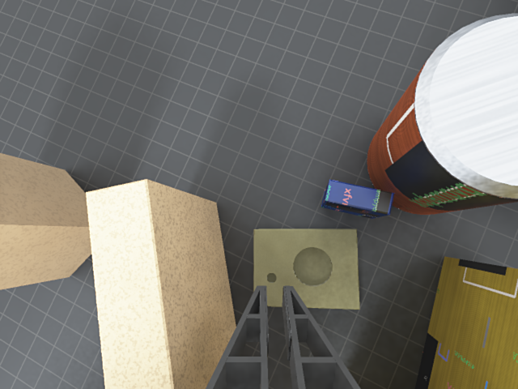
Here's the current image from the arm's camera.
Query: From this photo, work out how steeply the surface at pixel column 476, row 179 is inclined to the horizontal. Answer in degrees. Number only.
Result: 45
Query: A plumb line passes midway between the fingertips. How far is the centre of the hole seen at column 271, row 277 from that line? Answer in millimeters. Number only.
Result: 8
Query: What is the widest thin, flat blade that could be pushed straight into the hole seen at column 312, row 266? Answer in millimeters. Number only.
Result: 27
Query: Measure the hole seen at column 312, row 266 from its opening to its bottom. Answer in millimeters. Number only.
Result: 5
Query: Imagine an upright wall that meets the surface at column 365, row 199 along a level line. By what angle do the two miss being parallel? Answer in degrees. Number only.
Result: 90
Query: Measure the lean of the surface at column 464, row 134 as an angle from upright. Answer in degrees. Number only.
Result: 90
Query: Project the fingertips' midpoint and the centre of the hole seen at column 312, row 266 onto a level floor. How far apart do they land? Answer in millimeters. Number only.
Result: 22
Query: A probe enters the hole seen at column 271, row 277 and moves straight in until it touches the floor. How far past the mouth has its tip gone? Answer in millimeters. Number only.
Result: 4
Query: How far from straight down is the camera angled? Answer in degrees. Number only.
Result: 11
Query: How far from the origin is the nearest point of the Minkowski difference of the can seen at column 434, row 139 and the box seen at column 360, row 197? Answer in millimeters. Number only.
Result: 5
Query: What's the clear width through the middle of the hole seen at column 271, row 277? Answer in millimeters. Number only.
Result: 7
